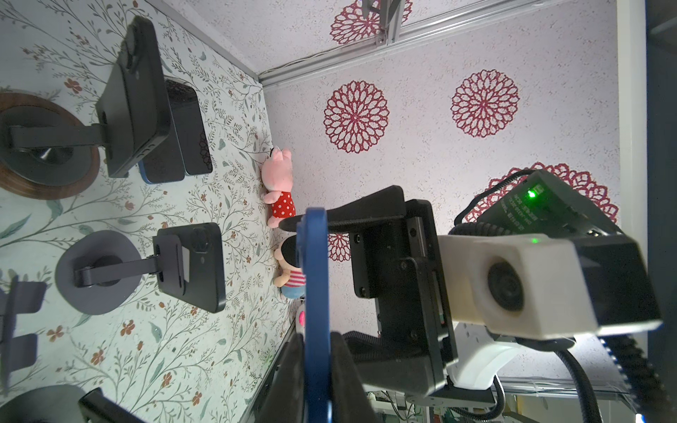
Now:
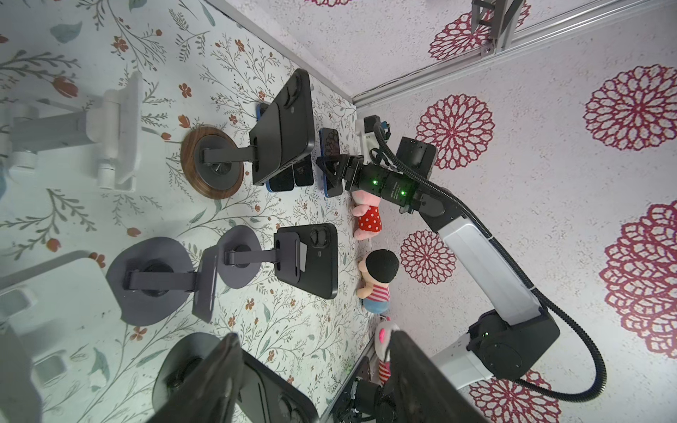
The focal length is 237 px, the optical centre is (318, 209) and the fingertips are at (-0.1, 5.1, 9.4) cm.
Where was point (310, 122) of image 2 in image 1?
[161, 93]
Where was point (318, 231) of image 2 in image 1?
[198, 233]
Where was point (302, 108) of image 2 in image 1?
[149, 74]
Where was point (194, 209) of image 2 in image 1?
[7, 217]
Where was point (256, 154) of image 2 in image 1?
[106, 135]
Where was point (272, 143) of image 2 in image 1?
[122, 121]
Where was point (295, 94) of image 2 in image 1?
[136, 53]
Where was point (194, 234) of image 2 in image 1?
[10, 254]
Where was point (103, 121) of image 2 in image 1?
out of view
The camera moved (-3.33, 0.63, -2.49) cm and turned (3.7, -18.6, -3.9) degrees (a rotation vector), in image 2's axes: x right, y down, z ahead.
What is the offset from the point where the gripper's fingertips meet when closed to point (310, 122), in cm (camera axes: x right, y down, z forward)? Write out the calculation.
Match in image 1: (161, 93)
Lens distortion: small
Without the rotation = (161, 93) rotated by (-3.7, 18.6, 3.9) degrees = (263, 119)
Disparity in x = 263 - 310 = -47 px
Pixels from centre = 263 - 318 = -55 px
Depth = (focal length * move right - pixels from centre * move ahead) / disparity = (237 * (-3.33) - (-55) * (-2.49)) / (-47) = (-789.21 - 136.95) / (-47) = -926.16 / (-47) = 19.7 cm
Right of the camera ~ -0.7 cm
Down from the camera ~ -6.8 cm
Offset = (right, down, depth) - fingertips = (-0.7, -6.8, 19.7) - (-0.1, 5.1, 9.4) = (-0.6, -11.9, 10.3) cm
Between the fingers? no
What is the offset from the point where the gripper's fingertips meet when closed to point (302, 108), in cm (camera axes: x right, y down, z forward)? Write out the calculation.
Match in image 1: (149, 74)
Lens distortion: small
Without the rotation = (149, 74) rotated by (-3.7, 18.6, 3.9) degrees = (256, 104)
Disparity in x = 256 - 302 = -46 px
Pixels from centre = 256 - 318 = -62 px
Depth = (focal length * move right - pixels from centre * move ahead) / disparity = (237 * (-3.33) - (-62) * (-2.49)) / (-46) = (-789.21 - 154.38) / (-46) = -943.59 / (-46) = 20.5 cm
Right of the camera ~ -1.4 cm
Down from the camera ~ -8.2 cm
Offset = (right, down, depth) - fingertips = (-1.4, -8.2, 20.5) - (-0.1, 5.1, 9.4) = (-1.3, -13.3, 11.1) cm
Between the fingers? no
